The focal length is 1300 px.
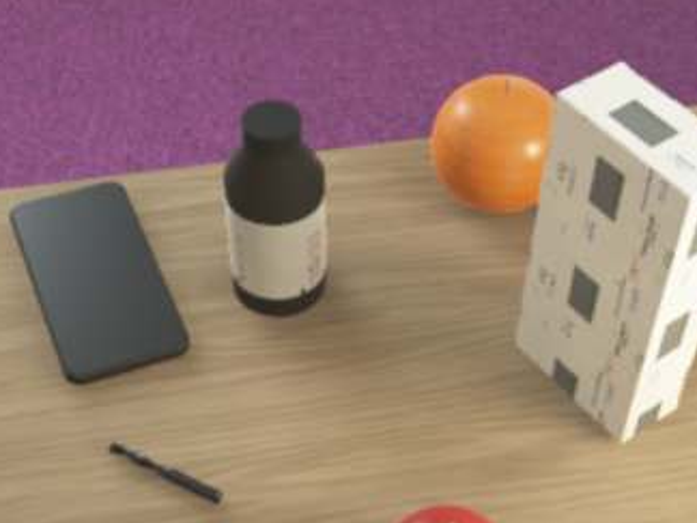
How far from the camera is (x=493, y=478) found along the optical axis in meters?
0.65

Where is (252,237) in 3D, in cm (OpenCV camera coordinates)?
(-5.0, -1.2, 68.2)

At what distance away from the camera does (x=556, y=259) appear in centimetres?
64.2

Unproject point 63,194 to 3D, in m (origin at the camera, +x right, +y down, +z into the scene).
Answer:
(-0.168, -0.039, 0.778)

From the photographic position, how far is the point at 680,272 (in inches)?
22.77

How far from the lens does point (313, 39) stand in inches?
81.01

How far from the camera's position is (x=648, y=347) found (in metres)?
0.61

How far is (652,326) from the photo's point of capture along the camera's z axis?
599 millimetres

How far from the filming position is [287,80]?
6.520 ft

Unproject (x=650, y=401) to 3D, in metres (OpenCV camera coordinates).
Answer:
(0.153, 0.071, 0.652)

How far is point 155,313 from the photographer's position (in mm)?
713

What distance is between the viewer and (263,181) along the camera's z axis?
2.168 ft
